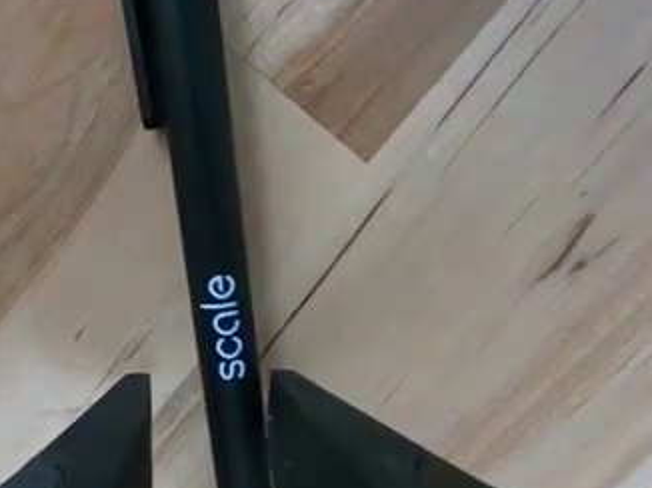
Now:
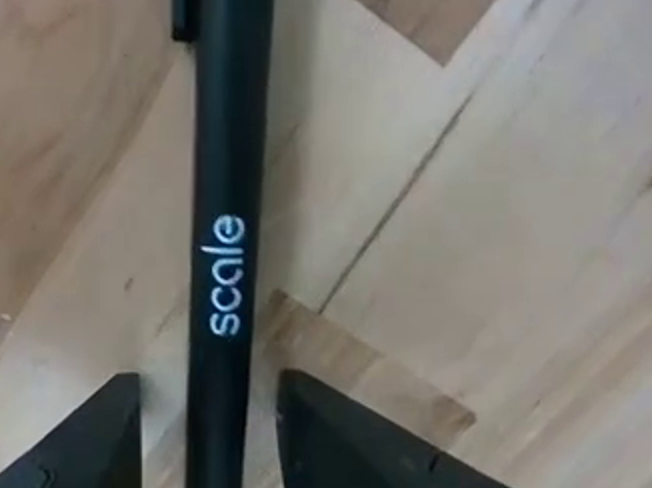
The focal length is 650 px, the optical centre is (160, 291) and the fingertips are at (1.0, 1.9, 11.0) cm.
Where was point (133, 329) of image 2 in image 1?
[81, 375]
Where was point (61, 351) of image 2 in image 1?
[12, 392]
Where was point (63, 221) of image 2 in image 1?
[23, 273]
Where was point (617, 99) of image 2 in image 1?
[514, 201]
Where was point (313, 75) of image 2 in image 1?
[253, 161]
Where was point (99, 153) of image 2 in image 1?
[59, 215]
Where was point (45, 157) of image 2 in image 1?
[10, 215]
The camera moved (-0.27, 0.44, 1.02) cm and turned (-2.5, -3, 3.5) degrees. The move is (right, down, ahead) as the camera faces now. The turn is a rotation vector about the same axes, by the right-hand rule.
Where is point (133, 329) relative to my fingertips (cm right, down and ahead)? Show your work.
Match in image 1: (81, 375)
Lens distortion: small
With the camera's turn undone = (81, 375) rotated by (2.5, 3, -3.5) degrees = (120, 350)
Parallax in y = 350 - 329 = 21 px
Pixels from centre = 350 - 291 = 59 px
Depth = (focal length × move down - pixels from centre × move ahead) / parallax = (650 × 0.44 - 59 × 1.02) / 21 = (286 - 60.18) / 21 = 225.82 / 21 = 10.8 cm
Right of the camera = (x - centre x) × depth / focal length = (133 - 160) × 10.8 / 650 = -0.4 cm
Down from the camera = (y - centre y) × depth / focal length = (329 - 291) × 10.8 / 650 = 0.6 cm
Offset = (right, down, depth) - fingertips = (-0.4, 0.6, 10.8) - (1.0, 1.9, 11.0) = (-1.4, -1.3, -0.2) cm
Between the fingers? maybe
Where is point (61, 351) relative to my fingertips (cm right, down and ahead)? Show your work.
Match in image 1: (12, 392)
Lens distortion: small
With the camera's turn undone = (12, 392) rotated by (2.5, 3, -3.5) degrees = (54, 370)
Parallax in y = 370 - 351 = 19 px
Pixels from centre = 370 - 291 = 79 px
Depth = (focal length × move down - pixels from centre × move ahead) / parallax = (650 × 0.44 - 79 × 1.02) / 19 = (286 - 80.58) / 19 = 205.42 / 19 = 10.8 cm
Right of the camera = (x - centre x) × depth / focal length = (61 - 160) × 10.8 / 650 = -1.6 cm
Down from the camera = (y - centre y) × depth / focal length = (351 - 291) × 10.8 / 650 = 1.0 cm
Offset = (right, down, depth) - fingertips = (-1.6, 1.0, 10.8) - (1.0, 1.9, 11.0) = (-2.6, -0.9, -0.2) cm
Between the fingers? maybe
